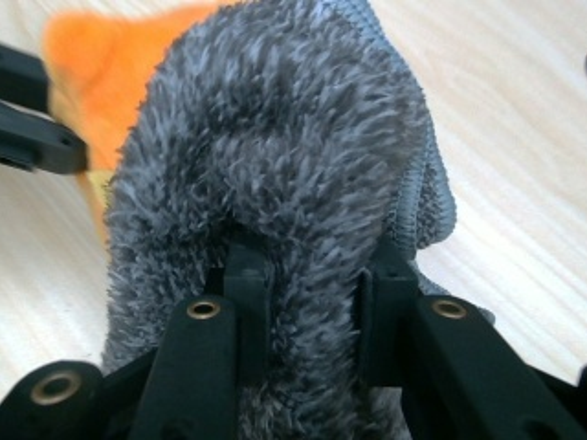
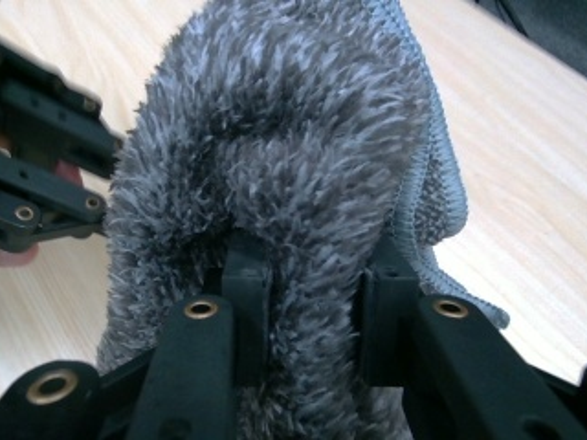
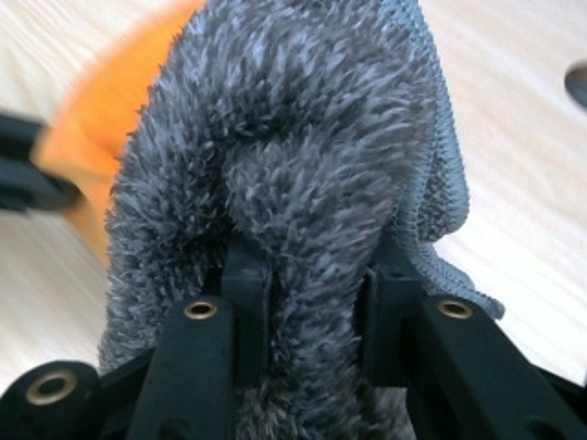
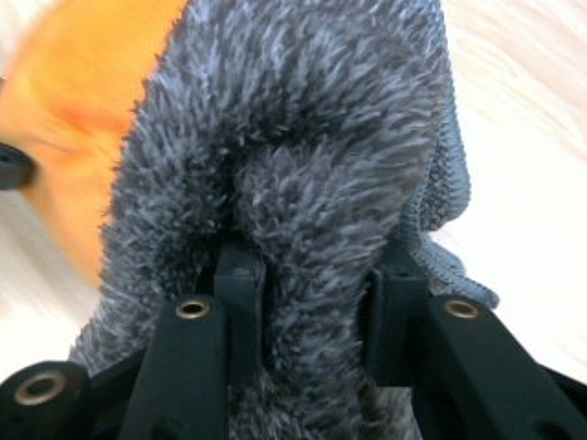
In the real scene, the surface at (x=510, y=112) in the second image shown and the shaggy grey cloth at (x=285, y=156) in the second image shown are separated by 33cm, point to point.
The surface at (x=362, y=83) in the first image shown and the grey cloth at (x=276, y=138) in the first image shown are 2cm apart.
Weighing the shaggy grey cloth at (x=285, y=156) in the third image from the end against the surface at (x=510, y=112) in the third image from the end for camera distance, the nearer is the shaggy grey cloth at (x=285, y=156) in the third image from the end.
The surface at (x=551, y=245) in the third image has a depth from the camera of 23cm.
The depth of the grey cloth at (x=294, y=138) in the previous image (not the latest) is 8cm.
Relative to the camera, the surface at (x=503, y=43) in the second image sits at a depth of 38cm.
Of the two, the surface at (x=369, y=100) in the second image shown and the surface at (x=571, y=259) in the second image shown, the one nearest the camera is the surface at (x=369, y=100) in the second image shown.
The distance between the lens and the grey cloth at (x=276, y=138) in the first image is 8cm.
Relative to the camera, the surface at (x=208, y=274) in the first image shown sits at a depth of 9cm.
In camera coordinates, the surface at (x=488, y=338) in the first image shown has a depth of 7cm.
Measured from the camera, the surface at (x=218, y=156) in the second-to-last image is 8cm away.
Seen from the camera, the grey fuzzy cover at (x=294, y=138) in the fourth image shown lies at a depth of 8cm.
